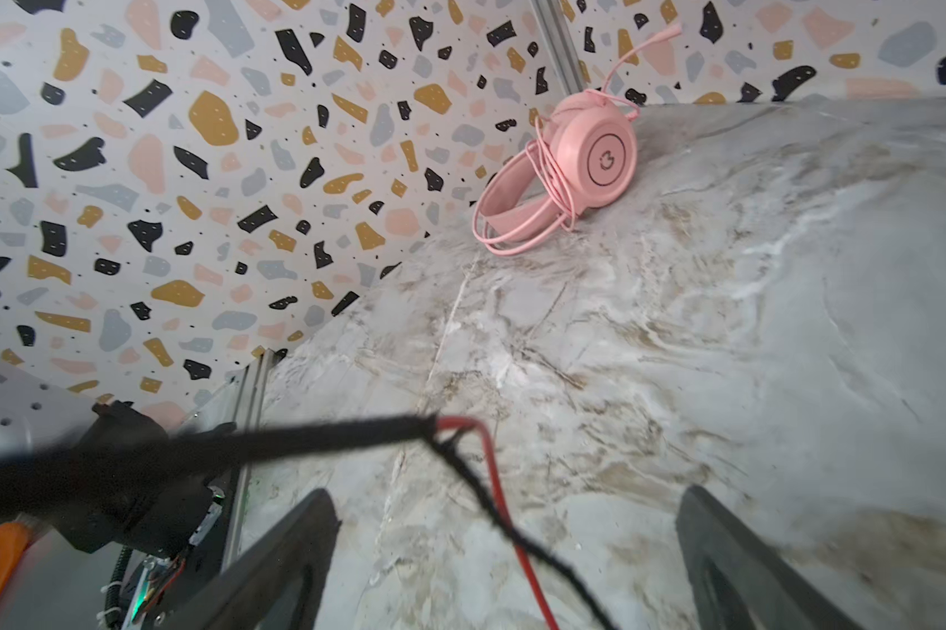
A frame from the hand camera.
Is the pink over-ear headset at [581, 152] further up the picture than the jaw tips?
yes
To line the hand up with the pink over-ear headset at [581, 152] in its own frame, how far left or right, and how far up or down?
81 mm right / 32 mm up
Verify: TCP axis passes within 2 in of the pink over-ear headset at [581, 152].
no
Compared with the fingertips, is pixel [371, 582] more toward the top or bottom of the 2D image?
bottom
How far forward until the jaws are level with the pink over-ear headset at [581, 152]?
approximately 348 mm
